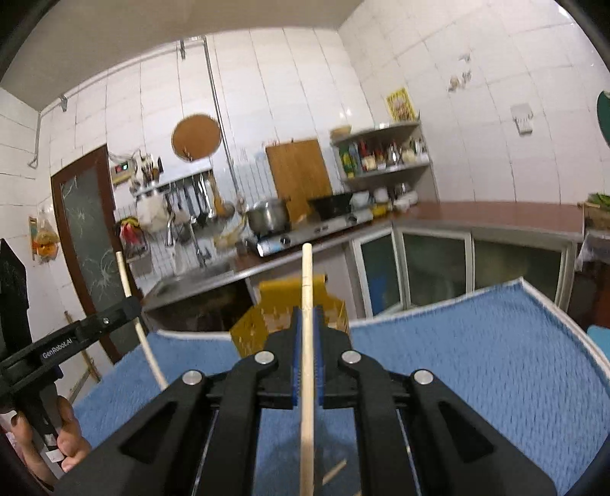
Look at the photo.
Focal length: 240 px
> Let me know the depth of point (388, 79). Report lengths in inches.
58.1 inches.
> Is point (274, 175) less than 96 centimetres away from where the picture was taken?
Nope.
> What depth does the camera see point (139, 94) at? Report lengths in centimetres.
114.3 centimetres.
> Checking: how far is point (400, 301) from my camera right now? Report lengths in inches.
57.7 inches.
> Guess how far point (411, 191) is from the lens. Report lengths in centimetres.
168.5 centimetres.
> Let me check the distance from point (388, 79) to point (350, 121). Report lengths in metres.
0.519 metres.
